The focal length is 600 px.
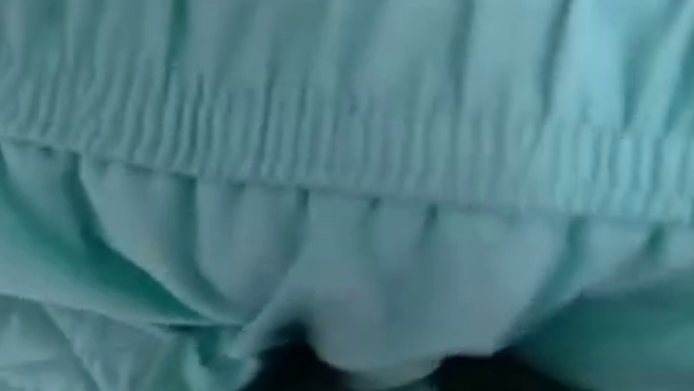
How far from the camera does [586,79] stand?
0.093 metres

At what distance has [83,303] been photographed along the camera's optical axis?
9.9 cm

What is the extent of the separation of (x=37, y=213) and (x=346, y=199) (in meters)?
0.054

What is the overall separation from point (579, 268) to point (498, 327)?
0.58 inches

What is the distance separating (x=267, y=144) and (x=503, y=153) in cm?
3.7

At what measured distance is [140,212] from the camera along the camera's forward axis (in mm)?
97

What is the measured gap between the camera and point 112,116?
0.099m

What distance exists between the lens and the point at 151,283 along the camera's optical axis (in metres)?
0.099

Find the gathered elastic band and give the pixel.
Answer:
(335, 138)

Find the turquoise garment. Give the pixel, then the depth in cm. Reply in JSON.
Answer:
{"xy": [375, 360], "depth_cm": 9.1}

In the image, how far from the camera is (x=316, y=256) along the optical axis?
9.3 cm

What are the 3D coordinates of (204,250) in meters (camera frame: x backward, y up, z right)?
(-0.096, -0.009, -0.023)

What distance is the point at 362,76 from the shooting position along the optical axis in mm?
96

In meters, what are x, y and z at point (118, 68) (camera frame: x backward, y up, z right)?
(-0.101, 0.021, -0.039)

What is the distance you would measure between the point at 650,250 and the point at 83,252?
92mm

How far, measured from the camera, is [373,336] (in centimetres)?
9.2
